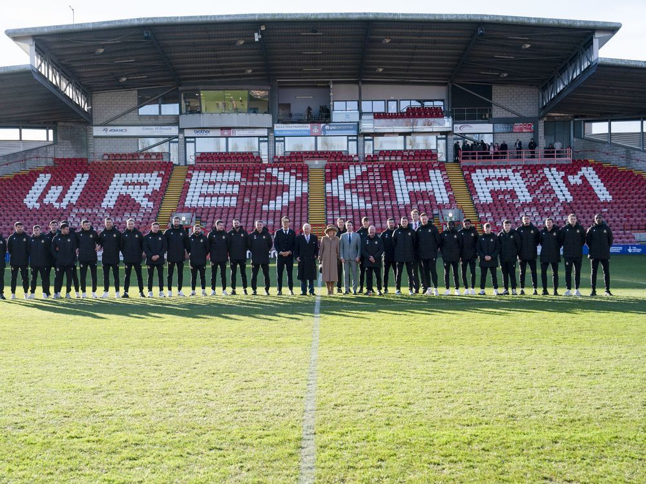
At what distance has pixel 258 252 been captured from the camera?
560 inches

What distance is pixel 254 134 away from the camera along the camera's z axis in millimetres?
36969

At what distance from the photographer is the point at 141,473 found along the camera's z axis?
12.8 feet

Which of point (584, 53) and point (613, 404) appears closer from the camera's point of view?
point (613, 404)

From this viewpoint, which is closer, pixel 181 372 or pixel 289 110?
pixel 181 372

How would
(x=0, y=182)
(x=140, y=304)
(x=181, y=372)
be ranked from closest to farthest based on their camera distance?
(x=181, y=372) < (x=140, y=304) < (x=0, y=182)

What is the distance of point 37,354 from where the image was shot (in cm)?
743

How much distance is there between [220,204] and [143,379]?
2673 cm

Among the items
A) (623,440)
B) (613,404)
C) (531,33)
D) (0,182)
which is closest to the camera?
(623,440)

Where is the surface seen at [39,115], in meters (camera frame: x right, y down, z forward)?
(-16.53, -7.35, 34.59)

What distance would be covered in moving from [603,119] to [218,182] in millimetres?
24429

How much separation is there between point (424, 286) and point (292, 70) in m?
24.3

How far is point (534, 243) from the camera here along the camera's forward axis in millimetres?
13586

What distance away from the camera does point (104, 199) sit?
32750 millimetres

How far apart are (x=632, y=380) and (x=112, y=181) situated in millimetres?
32847

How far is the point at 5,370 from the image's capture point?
6.61 m

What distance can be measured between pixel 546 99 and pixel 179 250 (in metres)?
29.0

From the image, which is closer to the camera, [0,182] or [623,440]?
[623,440]

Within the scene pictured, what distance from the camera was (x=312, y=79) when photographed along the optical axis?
119 ft

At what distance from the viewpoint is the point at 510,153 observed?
36.8m

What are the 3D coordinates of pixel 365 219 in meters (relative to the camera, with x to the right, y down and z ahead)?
(0.97, -0.51, 13.63)

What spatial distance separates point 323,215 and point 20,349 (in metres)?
24.5

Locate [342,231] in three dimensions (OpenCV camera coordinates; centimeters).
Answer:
(48, -26, 1440)
